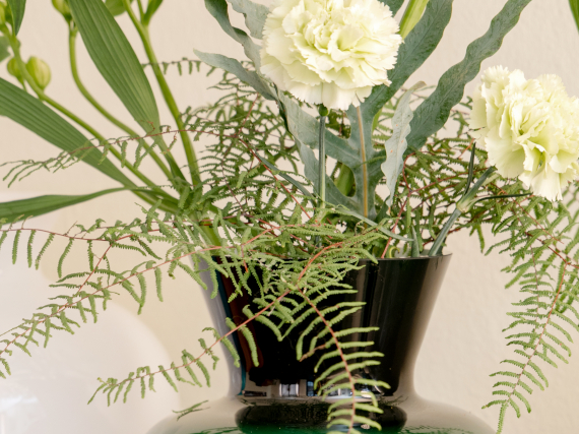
Does the camera see the white carnation flower located at (531, 129) from a shorter distance than the green leaf located at (27, 113)? Write 1 for yes and 0 for no.
1

How much distance lies between the green leaf located at (27, 113) and the white carnation flower located at (531, 129), point to point?
The distance of the green leaf located at (27, 113) from the white carnation flower located at (531, 129) is about 10.6 in.

how far behind point (358, 156), depth-wise, is point (67, 49)?
From the viewpoint, point (67, 49) is farther than point (358, 156) by approximately 10.6 in.

